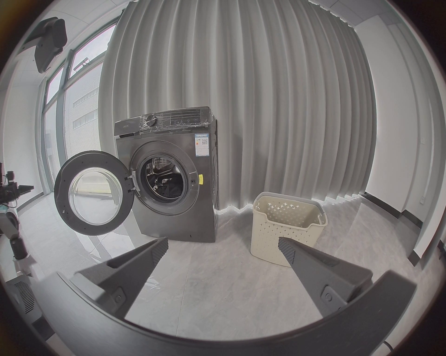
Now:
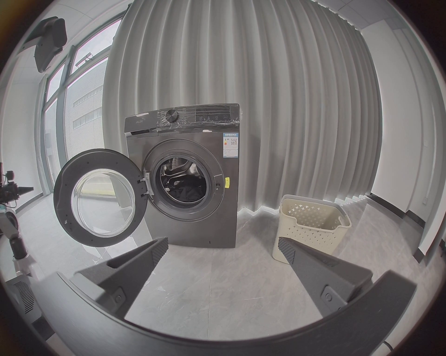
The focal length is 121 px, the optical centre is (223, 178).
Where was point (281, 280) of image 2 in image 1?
[256, 275]
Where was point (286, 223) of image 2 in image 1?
[258, 219]
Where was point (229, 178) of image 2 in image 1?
[202, 175]
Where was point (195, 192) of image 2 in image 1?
[179, 189]
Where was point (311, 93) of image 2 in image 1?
[296, 92]
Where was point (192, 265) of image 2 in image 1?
[174, 257]
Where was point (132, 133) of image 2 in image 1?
[120, 136]
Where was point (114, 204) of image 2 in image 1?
[110, 202]
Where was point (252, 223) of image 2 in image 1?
[236, 220]
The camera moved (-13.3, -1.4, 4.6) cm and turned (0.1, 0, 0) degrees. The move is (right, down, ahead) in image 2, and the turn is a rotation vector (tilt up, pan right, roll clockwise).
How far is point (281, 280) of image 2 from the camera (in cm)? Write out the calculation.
Match in image 1: (256, 275)
Lens distortion: too large to triangulate
Estimated depth ≈ 48.9 cm
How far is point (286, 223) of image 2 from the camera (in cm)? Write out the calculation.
Match in image 1: (258, 219)
Lens distortion: too large to triangulate
Estimated depth ≈ 52.2 cm
